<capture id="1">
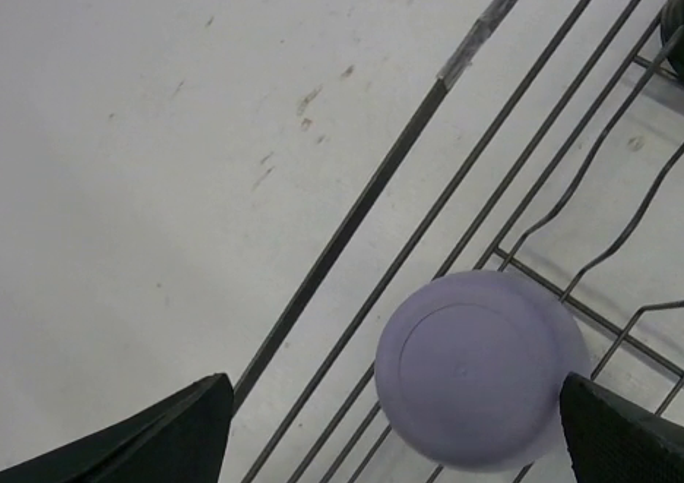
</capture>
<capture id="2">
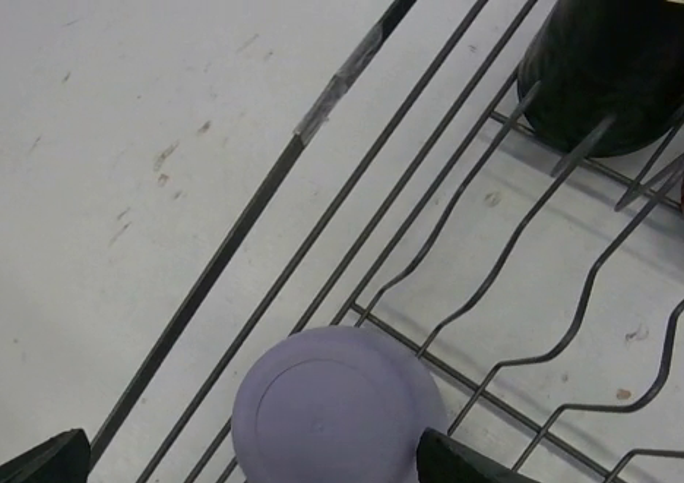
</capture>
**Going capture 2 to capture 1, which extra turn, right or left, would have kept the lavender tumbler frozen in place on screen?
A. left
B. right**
B

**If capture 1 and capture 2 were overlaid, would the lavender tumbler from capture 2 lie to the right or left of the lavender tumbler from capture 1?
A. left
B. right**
A

